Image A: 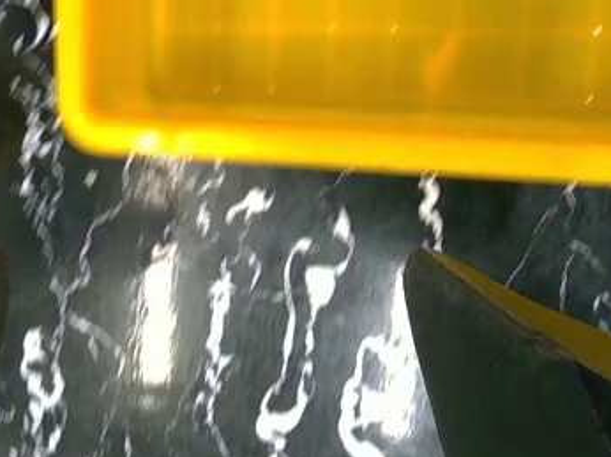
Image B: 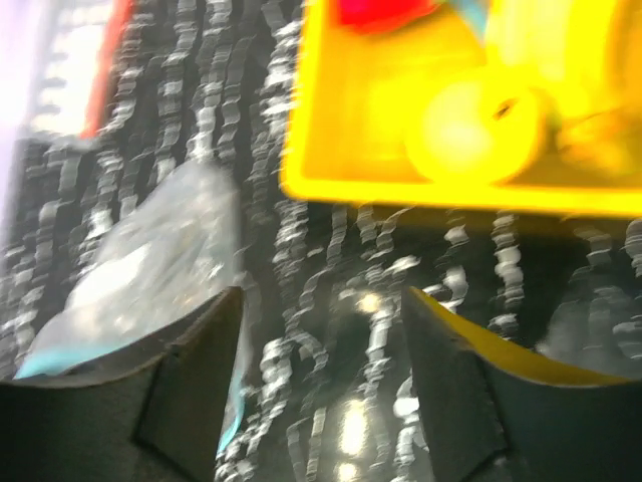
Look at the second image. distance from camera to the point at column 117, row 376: 7 cm
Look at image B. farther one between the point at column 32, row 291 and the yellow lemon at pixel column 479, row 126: the point at column 32, row 291
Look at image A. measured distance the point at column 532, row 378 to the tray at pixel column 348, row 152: 16 cm
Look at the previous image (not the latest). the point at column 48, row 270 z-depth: 34 cm
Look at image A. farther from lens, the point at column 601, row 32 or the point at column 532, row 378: the point at column 601, row 32
